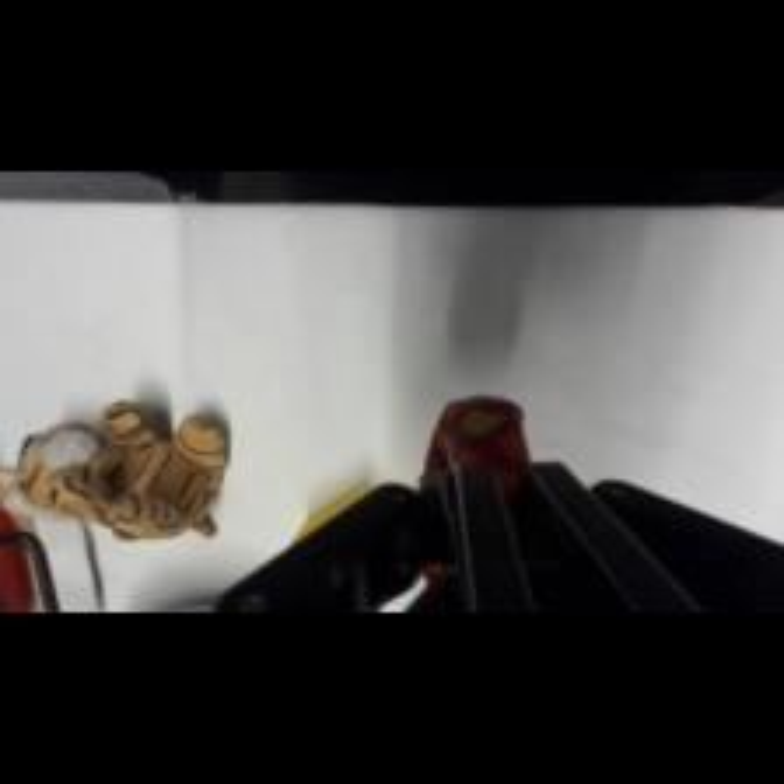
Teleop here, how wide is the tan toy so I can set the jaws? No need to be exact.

About 82 millimetres

